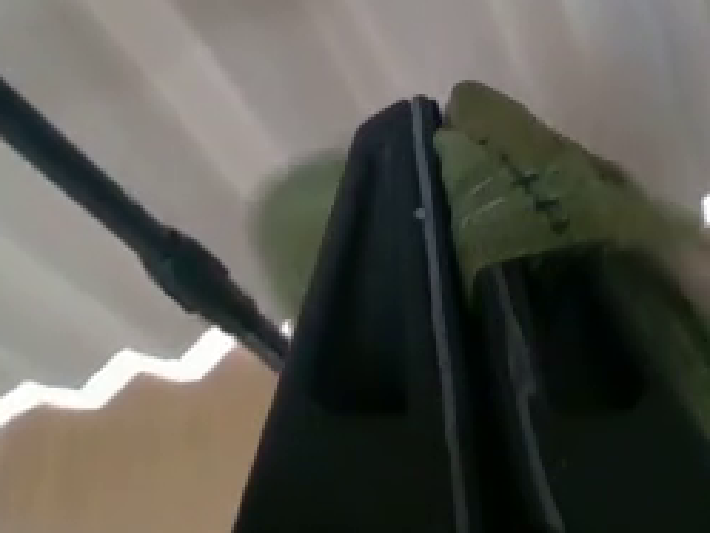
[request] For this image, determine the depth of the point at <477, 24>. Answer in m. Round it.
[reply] 0.82 m
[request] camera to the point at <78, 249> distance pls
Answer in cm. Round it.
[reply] 109 cm
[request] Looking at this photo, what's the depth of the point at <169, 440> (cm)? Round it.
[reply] 137 cm
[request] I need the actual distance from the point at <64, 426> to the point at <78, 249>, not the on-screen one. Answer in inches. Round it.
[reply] 19 in
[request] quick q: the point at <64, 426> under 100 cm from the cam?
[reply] no
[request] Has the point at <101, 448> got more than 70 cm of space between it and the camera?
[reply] yes
